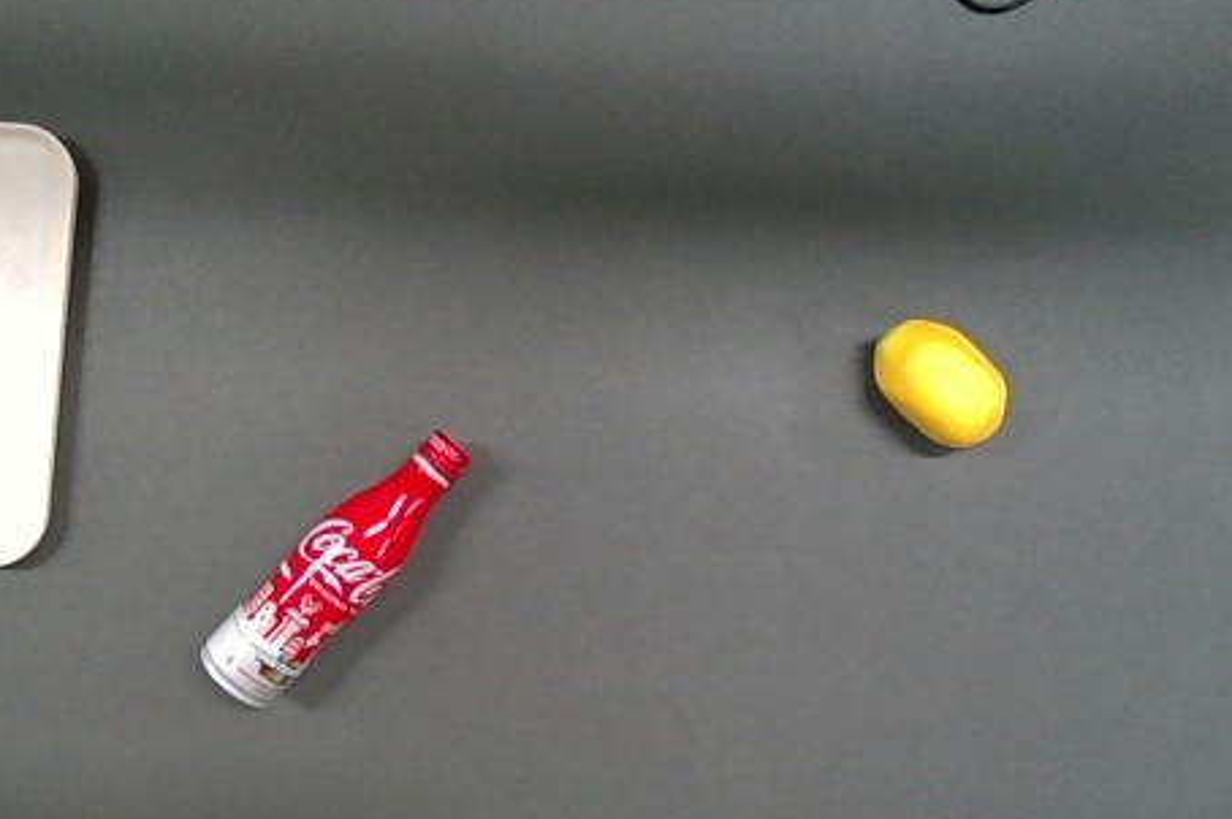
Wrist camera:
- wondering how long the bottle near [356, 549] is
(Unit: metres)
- 0.192 m.
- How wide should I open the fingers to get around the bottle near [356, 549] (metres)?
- 0.053 m.
